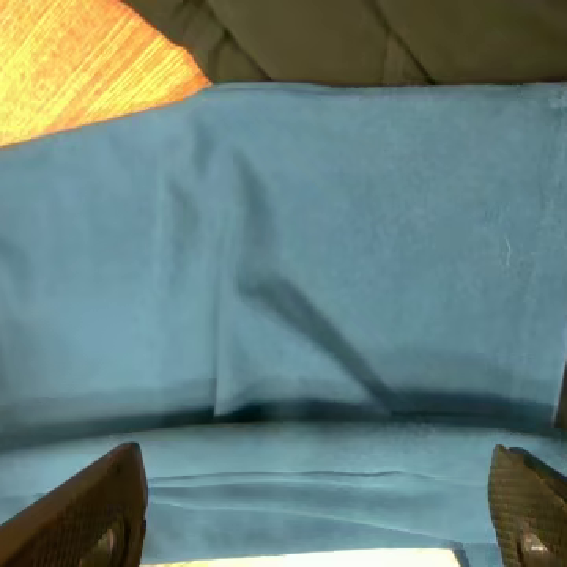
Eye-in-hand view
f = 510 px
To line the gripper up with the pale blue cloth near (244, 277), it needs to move 0.053 m to the left.
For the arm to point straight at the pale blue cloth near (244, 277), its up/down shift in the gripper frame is 0.057 m down.
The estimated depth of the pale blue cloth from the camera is 0.315 m.
